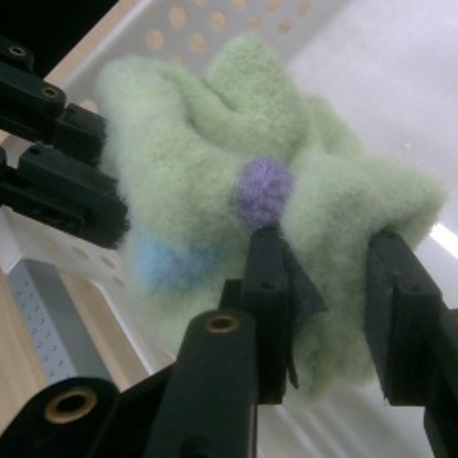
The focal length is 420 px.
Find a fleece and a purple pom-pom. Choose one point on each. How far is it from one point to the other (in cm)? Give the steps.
Fleece: pixel (235, 157), depth ≈ 9.3 cm
Purple pom-pom: pixel (266, 178), depth ≈ 8.7 cm
Offset across the image ≈ 0.9 cm
Depth offset = 9.3 - 8.7 = 0.6 cm
Straight-line distance = √(offset across the image² + depth offset²) = √(0.9² + 0.6²) = 1.1 cm
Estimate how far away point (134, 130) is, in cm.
9.8
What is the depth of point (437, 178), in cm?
19.1
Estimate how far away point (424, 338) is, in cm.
7.0
